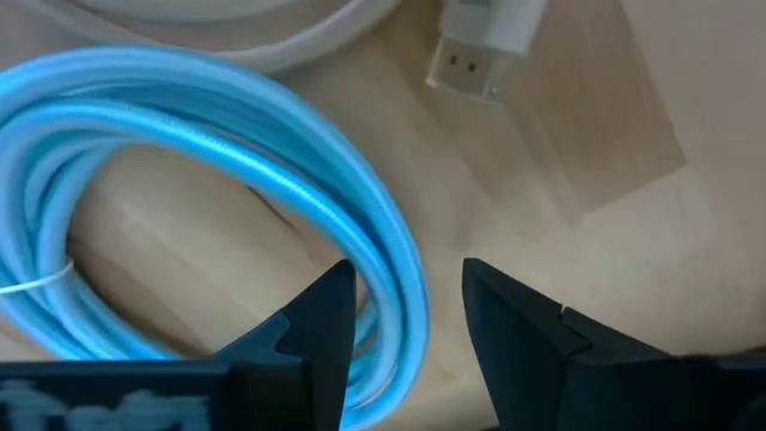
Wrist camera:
Q1. is the gripper right of the beige plug
Answer yes or no.
A1. No

Q2. The beige plug: does the gripper go up or down in its camera picture to point straight at it?
A2. Up

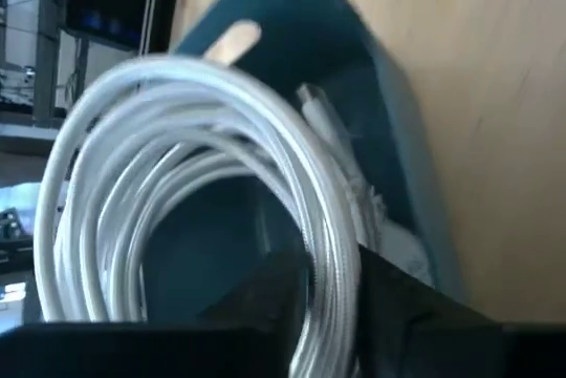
Q3. is the gripper right of the blue bin at [368, 126]
Answer yes or no.
A3. No

Q4. The blue bin at [368, 126]: does the gripper go up or down in its camera picture to point straight at it?
A4. Up

